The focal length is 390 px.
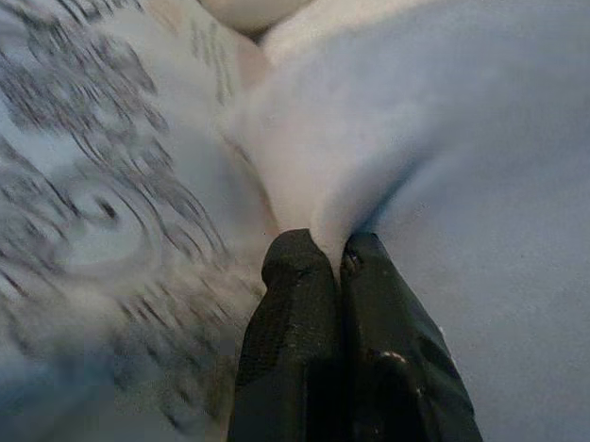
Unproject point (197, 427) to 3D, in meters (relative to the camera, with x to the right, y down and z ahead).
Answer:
(-0.028, 0.060, 0.113)

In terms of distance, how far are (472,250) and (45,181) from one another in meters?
0.145

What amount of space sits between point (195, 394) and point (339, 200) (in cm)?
7.5

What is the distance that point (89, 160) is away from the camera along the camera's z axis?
170 millimetres

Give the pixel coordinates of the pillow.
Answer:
[447, 145]

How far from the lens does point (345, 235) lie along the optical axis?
0.281ft

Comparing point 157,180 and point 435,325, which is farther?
point 157,180

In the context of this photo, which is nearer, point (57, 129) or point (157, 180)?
point (57, 129)

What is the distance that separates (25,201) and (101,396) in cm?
7.2

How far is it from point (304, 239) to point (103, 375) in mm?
64

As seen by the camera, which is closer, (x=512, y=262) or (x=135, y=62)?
(x=512, y=262)

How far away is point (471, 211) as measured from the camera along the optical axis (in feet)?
0.333

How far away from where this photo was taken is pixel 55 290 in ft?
0.352

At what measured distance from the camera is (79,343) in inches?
3.90

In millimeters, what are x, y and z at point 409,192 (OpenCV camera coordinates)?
(29, -7, 98)

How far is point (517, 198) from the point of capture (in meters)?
0.105

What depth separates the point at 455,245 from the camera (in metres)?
0.098

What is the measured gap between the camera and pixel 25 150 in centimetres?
14.7
